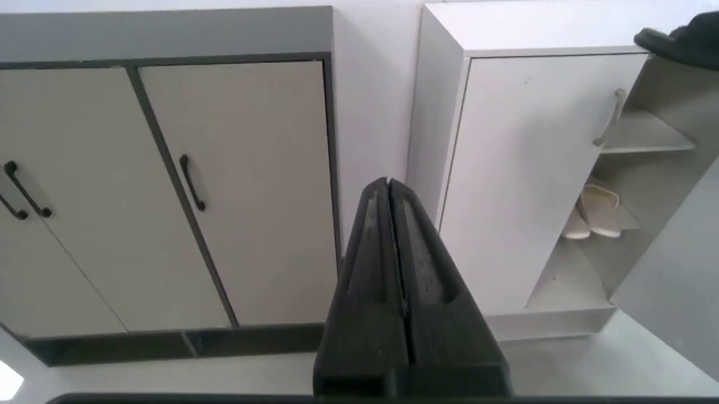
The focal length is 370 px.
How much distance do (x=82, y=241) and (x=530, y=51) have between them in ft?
2.326

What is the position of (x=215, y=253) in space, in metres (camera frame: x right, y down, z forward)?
(-0.241, 0.079, 0.619)

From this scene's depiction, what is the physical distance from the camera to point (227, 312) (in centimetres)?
72.6

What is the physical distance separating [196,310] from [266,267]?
0.636 ft

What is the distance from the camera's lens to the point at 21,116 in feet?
1.489

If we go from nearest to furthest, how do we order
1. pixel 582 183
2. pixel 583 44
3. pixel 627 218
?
pixel 583 44 → pixel 582 183 → pixel 627 218

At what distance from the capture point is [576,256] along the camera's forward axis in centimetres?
88.3

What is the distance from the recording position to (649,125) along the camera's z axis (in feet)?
2.122

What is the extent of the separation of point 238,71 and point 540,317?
83.5 cm

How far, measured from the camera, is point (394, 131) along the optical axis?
2.491ft

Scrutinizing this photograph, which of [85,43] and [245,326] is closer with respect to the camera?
[85,43]

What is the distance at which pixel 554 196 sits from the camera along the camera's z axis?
0.571 m

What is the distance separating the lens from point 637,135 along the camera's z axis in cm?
62.4

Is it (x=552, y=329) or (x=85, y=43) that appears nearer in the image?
(x=85, y=43)

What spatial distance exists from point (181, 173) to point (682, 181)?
0.805 meters

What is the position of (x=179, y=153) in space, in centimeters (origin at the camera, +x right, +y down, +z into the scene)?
(-24.2, -7.2, 49.6)

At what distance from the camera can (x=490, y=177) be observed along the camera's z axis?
54.0 centimetres

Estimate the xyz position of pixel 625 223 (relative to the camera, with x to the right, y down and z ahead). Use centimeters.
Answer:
(52.7, 3.5, 71.9)

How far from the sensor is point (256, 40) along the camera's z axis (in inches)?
18.16

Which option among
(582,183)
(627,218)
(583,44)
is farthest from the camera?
(627,218)

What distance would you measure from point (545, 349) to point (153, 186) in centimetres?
87.3

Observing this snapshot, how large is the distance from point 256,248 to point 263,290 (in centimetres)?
11.0
